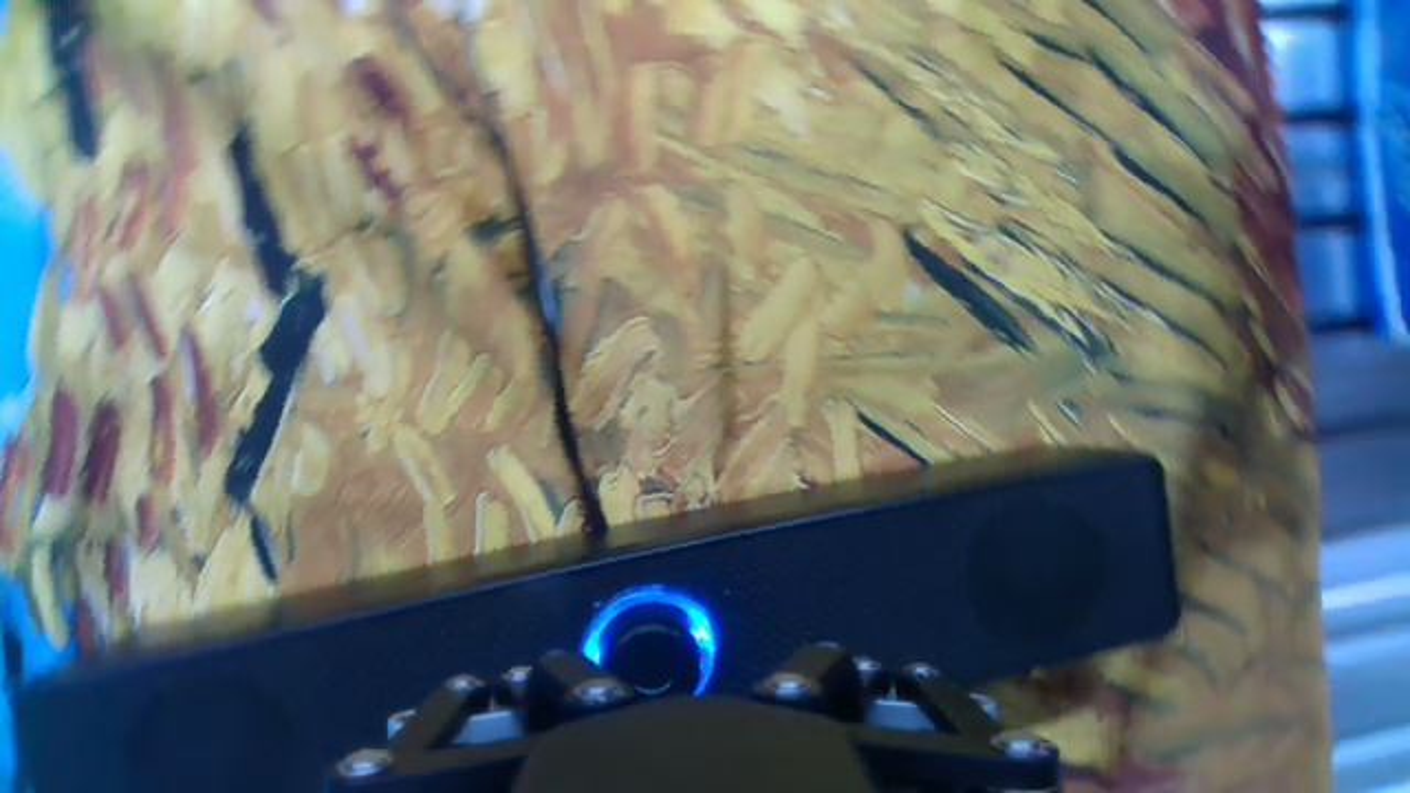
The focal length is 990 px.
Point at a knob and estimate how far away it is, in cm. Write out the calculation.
Pixel: (648, 639)
Edges: (584, 641), (714, 641)
Span in pixels = 714 - 584 = 130 px
Real span: about 3.5 cm
Distance from the camera = focal length * real span / span in pixels = 990 * 3.5 / 130 = 26.7 cm
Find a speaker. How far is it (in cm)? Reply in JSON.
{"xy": [981, 565], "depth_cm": 28.4}
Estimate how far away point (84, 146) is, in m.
0.296
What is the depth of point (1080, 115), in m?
0.346
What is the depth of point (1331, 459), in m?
0.361
